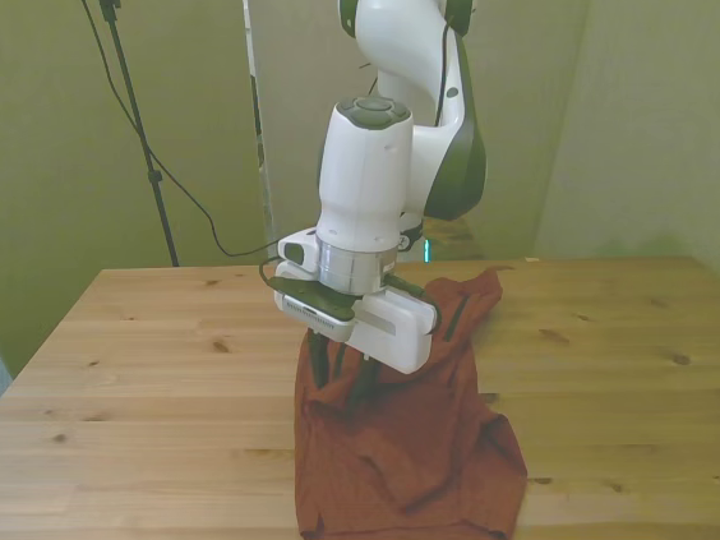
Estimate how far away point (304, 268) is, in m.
0.55
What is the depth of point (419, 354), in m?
0.52
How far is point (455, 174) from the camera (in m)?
0.52
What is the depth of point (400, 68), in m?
0.65
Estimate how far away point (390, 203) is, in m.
0.47
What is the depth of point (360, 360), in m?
0.57
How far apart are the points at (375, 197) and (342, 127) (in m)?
0.07
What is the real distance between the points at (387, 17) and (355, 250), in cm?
31.8
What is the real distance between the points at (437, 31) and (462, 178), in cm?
21.1
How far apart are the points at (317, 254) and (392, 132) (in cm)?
14.3
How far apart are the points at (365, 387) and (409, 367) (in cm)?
9.5
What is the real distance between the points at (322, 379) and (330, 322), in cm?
10.9
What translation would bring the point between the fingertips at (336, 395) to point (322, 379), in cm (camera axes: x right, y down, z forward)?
-1.8, -1.8, 1.1
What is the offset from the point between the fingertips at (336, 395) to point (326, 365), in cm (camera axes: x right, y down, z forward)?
-1.3, -3.7, 0.4
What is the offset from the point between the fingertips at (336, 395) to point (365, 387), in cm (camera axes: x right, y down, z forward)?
3.4, -1.6, -3.7
